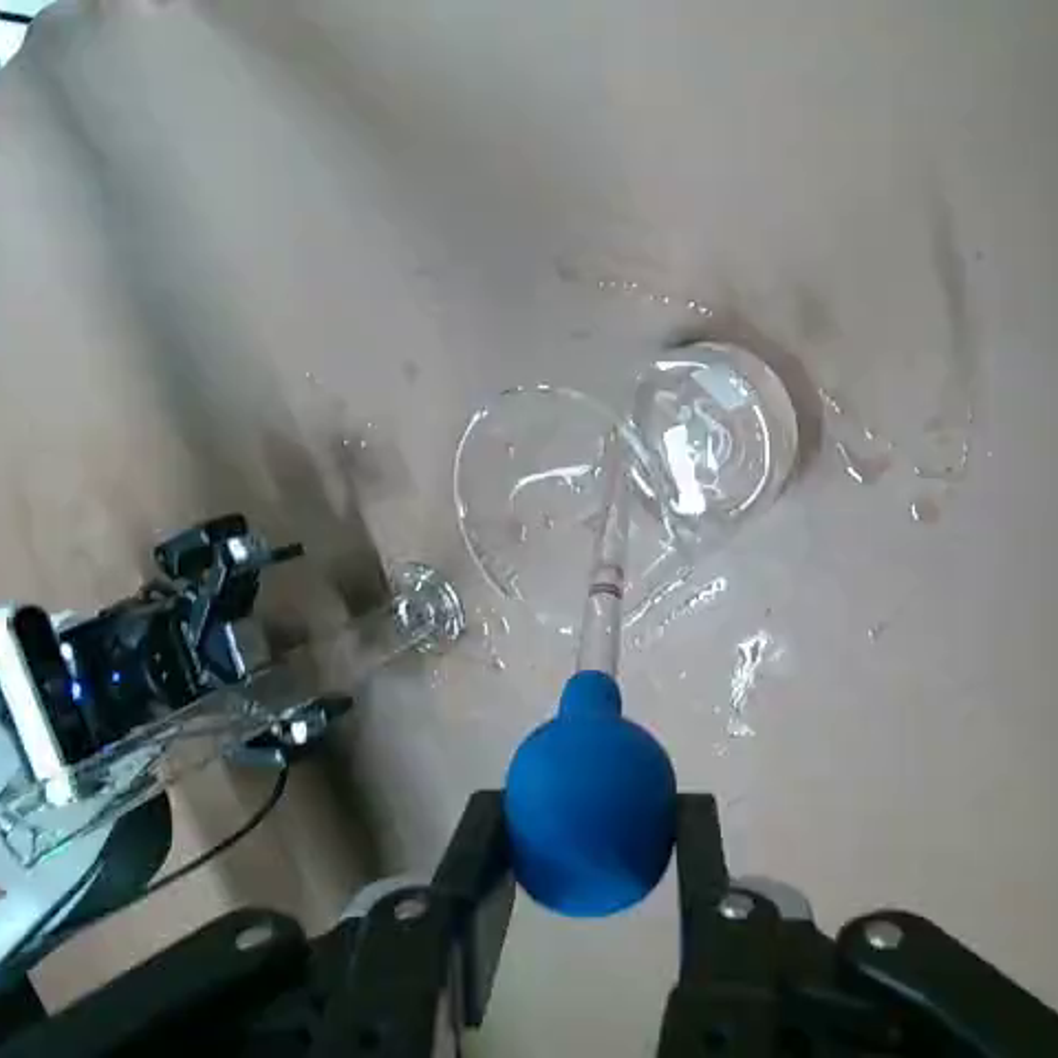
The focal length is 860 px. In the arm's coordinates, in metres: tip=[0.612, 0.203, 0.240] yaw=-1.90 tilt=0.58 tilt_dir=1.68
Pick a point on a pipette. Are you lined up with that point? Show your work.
Pipette: at (587, 794)
Where the gripper would land: (597, 831)
Gap right in the picture ≈ 0.007 m
Gap up in the picture ≈ 0.019 m
Picture right, in the arm's axes = (cos(yaw), sin(yaw)) = (cos(-1.90), sin(-1.90)) = (-0.323, -0.946)
Picture up, in the arm's axes = (-sin(yaw), cos(yaw)) = (0.946, -0.323)
Move = gap right × picture right + gap up × picture up = 0.007 × (-0.323, -0.946) + 0.019 × (0.946, -0.323) = (0.016, -0.013) m
Goal = tip + move = (0.612, 0.203) + (0.016, -0.013) = (0.628, 0.190) m
Length of the move = √(0.016² + (-0.013)²) = 0.021 m
Lined up (within 0.02 m)? 0.021 ≥ 0.02, so no
